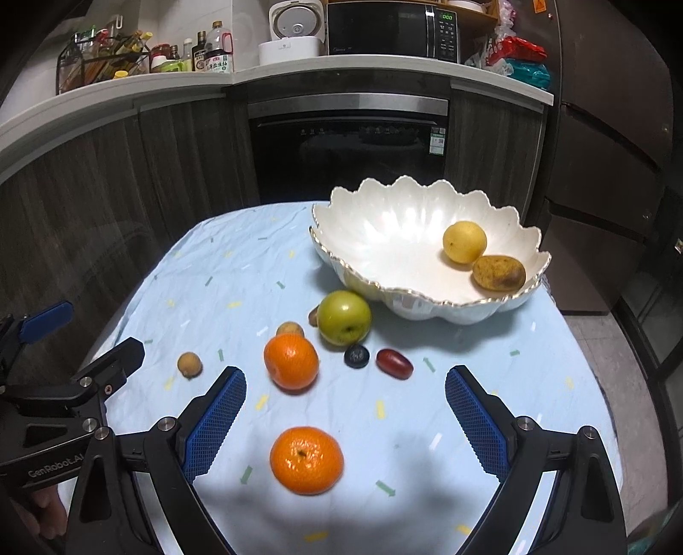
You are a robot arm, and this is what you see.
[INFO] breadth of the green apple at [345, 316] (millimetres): 46
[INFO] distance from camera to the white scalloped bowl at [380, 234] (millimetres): 371
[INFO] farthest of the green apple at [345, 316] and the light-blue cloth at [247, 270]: light-blue cloth
